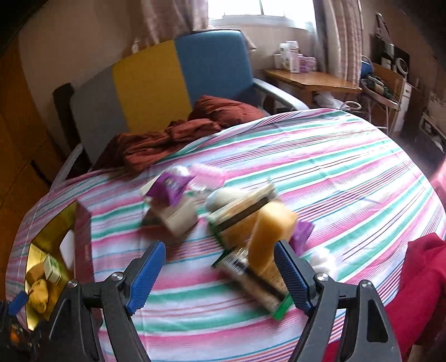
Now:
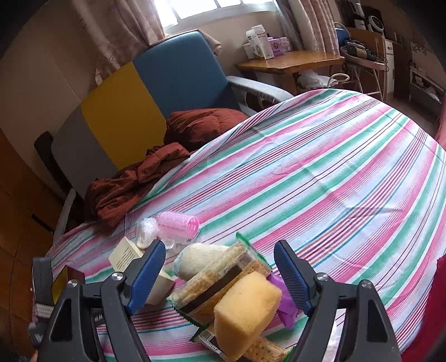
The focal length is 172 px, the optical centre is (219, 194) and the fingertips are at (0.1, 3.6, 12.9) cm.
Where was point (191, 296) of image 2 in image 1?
[229, 215]
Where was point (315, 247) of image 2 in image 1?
[313, 209]
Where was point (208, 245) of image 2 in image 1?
[237, 189]
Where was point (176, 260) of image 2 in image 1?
[210, 196]
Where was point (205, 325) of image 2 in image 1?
[230, 249]
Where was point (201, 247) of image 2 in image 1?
[232, 189]
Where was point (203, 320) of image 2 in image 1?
[230, 242]
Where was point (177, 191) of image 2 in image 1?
[206, 154]
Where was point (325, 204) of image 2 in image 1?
[323, 184]
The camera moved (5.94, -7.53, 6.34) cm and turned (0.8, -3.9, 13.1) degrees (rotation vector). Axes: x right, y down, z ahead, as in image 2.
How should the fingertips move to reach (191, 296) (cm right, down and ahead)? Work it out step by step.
Match in image 1: (229, 215)
Lens distortion: too large to triangulate
Depth ~ 14.4 cm
Right of the camera ~ -2.6 cm
Down from the camera ~ 9.9 cm
Offset = (right, down, depth) - fingertips = (-2.6, 9.9, 14.4) - (0.1, 3.6, 12.9) = (-2.7, 6.3, 1.5) cm
Would the fingertips close on that exact spot? no
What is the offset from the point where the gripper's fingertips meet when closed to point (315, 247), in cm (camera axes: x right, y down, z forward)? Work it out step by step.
Match in image 1: (313, 209)
Lens distortion: too large to triangulate
Depth ~ 17.9 cm
Right of the camera ~ 11.8 cm
Down from the camera ~ 6.5 cm
Offset = (right, down, depth) - fingertips = (11.8, 6.5, 17.9) - (0.1, 3.6, 12.9) = (11.7, 2.9, 5.0) cm
Would the fingertips close on that exact spot? no
